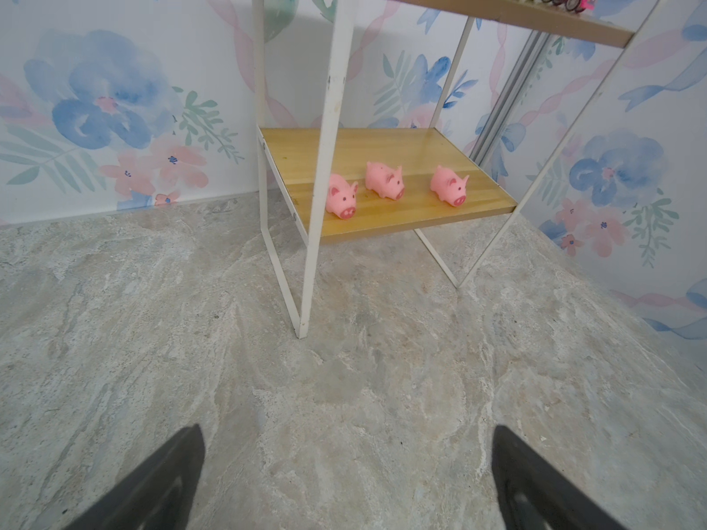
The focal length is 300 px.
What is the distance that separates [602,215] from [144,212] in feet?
2.88

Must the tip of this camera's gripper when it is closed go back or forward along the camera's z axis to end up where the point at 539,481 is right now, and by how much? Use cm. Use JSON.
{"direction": "back", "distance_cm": 2.2}

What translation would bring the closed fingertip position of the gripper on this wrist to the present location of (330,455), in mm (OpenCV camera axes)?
(-21, 133, 213)

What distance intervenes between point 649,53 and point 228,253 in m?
0.79

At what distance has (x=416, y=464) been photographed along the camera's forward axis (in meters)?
0.32

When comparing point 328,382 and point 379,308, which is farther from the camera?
point 379,308

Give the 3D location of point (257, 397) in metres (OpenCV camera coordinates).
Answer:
(-0.108, 0.139, 0.326)

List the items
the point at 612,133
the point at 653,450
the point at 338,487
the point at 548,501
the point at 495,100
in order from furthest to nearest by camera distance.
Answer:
the point at 495,100 > the point at 612,133 > the point at 653,450 > the point at 338,487 > the point at 548,501

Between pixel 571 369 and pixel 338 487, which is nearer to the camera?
pixel 338 487

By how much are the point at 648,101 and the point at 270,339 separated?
0.76 m

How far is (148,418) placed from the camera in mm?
290

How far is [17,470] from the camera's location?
0.802 ft

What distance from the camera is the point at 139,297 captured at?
370 mm

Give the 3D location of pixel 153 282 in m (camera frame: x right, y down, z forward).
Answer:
(-0.267, 0.022, 0.388)

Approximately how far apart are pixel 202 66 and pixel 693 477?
0.82 meters

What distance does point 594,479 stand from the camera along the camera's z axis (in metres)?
0.35

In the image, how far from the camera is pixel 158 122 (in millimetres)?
430

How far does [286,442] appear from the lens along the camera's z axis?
0.30 meters

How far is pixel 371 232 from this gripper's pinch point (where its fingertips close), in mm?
227

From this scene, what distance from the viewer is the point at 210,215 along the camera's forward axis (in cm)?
49.1

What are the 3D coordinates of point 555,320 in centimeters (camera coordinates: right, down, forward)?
(34.1, 8.8, 51.0)

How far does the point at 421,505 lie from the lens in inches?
11.66

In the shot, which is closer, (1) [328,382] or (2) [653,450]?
(1) [328,382]

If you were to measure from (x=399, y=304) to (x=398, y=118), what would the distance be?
401 mm

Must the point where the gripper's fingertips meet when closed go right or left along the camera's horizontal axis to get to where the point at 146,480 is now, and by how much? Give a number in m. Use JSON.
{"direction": "left", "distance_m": 0.045}

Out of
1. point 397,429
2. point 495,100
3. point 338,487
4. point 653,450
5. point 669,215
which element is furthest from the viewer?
point 495,100

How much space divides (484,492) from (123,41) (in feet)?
2.10
